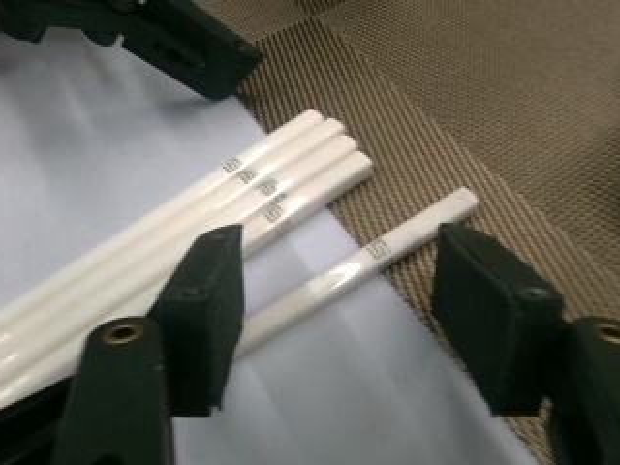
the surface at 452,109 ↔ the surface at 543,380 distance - 10.2 centimetres.
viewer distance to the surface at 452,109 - 14.5 centimetres.
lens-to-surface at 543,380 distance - 6.8 centimetres.
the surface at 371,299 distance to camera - 11.0 centimetres.
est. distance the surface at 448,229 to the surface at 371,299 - 3.1 centimetres.
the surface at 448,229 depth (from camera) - 8.8 centimetres.
